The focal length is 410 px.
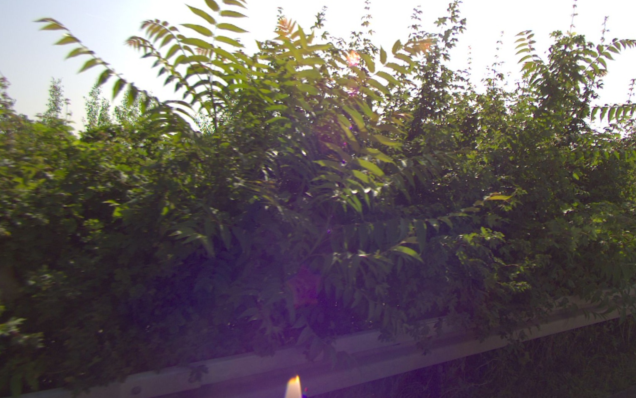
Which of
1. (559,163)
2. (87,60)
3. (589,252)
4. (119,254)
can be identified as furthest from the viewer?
(589,252)

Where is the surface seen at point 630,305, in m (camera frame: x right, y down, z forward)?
(2.27, 0.74, 2.86)

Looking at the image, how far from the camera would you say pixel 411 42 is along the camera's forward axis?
2.33 m

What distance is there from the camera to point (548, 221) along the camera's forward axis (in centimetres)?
274

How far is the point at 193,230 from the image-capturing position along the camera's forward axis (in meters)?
1.95

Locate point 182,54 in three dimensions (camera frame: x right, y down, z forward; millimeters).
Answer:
(-599, -613, 1828)

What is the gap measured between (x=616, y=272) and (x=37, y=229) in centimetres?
308

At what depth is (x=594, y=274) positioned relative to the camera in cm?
294

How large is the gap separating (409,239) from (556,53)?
1.97 m

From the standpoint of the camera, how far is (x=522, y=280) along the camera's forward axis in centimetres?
244

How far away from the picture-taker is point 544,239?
7.54 feet

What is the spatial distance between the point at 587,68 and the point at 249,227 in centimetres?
264

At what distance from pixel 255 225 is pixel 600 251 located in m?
2.34

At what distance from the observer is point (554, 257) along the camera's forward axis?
2.82 meters

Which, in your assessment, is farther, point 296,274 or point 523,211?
point 523,211

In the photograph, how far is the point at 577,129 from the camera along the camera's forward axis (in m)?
3.82

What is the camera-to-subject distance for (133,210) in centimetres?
200

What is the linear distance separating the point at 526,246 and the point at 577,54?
128 centimetres

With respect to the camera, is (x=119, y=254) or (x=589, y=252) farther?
(x=589, y=252)

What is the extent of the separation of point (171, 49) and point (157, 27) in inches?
4.3

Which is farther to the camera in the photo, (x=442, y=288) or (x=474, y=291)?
(x=474, y=291)

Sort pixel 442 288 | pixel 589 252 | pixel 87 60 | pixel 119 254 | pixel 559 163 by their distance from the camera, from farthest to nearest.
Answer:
1. pixel 589 252
2. pixel 559 163
3. pixel 442 288
4. pixel 119 254
5. pixel 87 60

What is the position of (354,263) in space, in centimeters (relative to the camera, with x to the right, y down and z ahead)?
(17, 28, 184)
